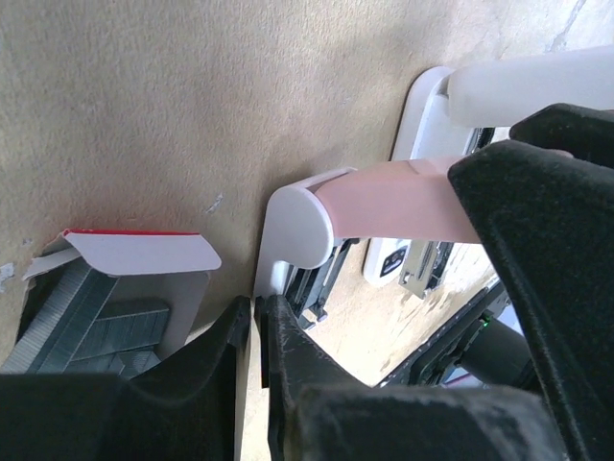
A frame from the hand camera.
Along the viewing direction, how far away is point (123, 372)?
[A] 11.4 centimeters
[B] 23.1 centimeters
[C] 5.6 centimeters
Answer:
[A] 11.4 centimeters
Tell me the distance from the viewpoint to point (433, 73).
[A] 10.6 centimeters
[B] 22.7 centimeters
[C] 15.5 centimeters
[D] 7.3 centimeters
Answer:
[C] 15.5 centimeters
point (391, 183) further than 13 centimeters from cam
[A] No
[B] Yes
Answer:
[A] No
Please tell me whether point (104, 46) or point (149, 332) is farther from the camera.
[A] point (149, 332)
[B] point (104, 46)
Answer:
[A] point (149, 332)
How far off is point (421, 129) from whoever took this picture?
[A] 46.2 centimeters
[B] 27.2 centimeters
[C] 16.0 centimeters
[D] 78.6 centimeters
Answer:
[C] 16.0 centimeters
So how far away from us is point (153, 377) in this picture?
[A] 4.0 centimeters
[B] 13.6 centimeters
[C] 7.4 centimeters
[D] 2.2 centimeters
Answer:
[C] 7.4 centimeters
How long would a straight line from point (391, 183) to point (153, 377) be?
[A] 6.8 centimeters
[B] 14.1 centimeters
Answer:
[A] 6.8 centimeters
